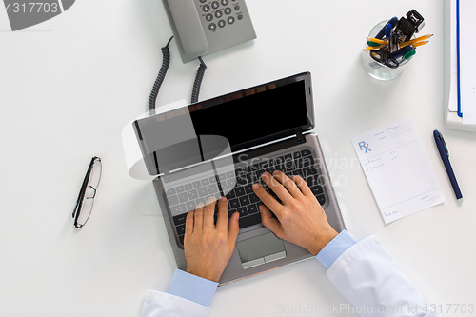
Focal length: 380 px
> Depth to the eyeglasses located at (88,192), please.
75 centimetres
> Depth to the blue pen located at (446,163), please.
72 centimetres
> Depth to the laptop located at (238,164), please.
72 centimetres
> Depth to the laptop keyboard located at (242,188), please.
72 centimetres
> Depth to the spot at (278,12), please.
76 centimetres
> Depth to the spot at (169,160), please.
68 centimetres
